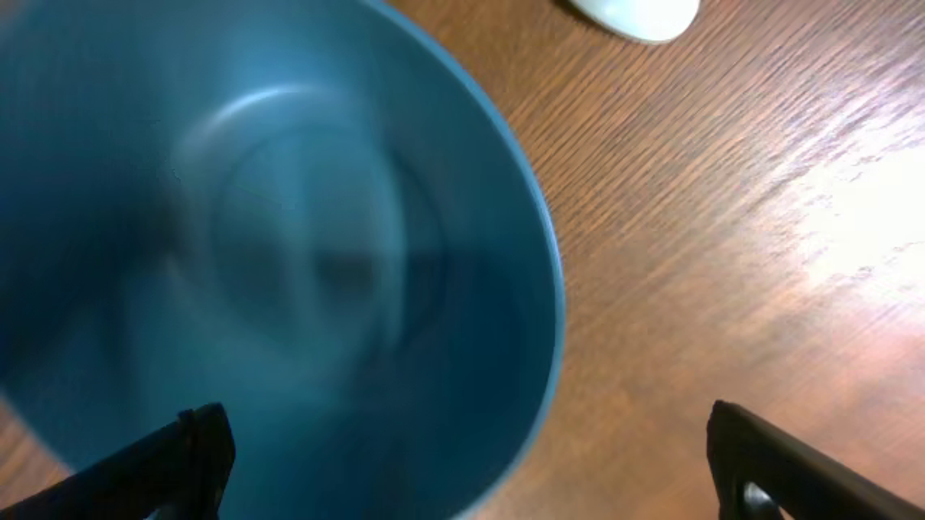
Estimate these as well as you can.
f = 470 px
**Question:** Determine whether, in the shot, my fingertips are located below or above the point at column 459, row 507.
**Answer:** above

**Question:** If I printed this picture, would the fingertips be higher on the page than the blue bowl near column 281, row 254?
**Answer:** nope

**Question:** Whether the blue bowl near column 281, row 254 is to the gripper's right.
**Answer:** nope

